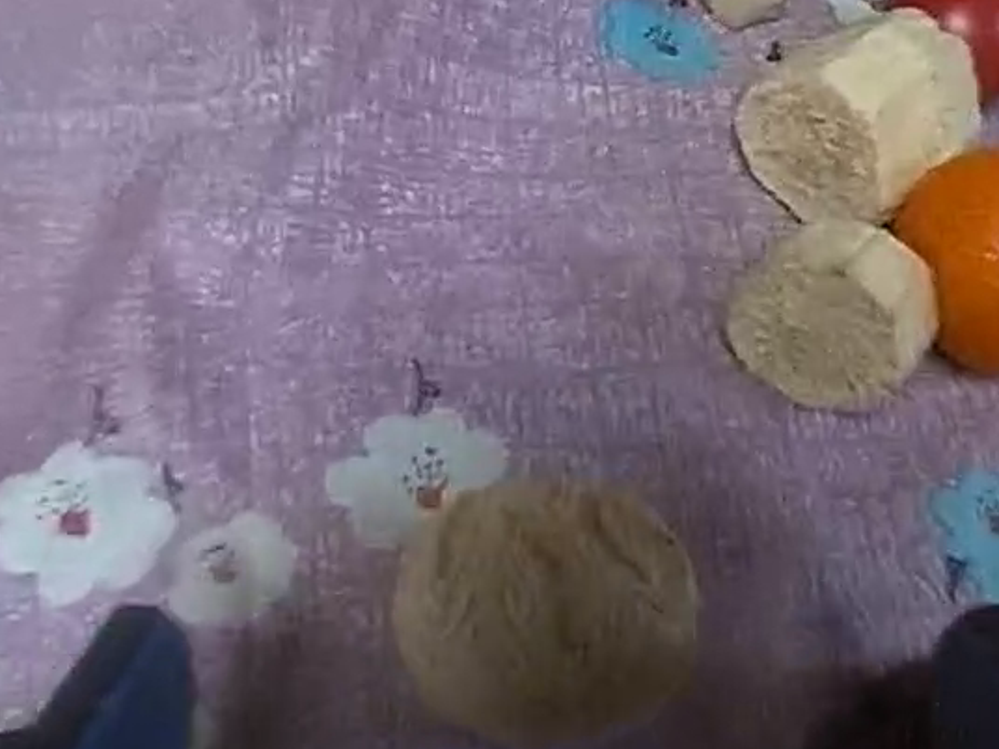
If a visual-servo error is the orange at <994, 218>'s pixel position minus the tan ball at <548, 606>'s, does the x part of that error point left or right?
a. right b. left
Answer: a.
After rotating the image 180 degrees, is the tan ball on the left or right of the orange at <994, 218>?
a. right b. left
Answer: a.
